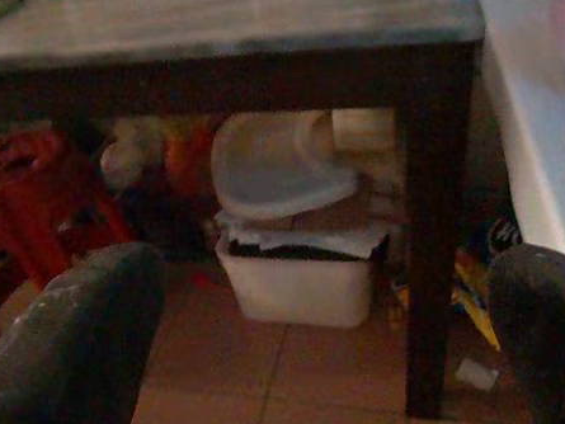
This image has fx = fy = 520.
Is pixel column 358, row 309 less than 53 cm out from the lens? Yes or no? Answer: no
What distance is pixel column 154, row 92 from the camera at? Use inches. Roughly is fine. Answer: 23 in
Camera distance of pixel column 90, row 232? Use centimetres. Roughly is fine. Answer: 115 cm
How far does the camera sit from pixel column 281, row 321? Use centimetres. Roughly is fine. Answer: 110 cm
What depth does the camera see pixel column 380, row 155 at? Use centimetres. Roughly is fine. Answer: 106 cm
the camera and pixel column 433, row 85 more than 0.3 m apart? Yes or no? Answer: yes
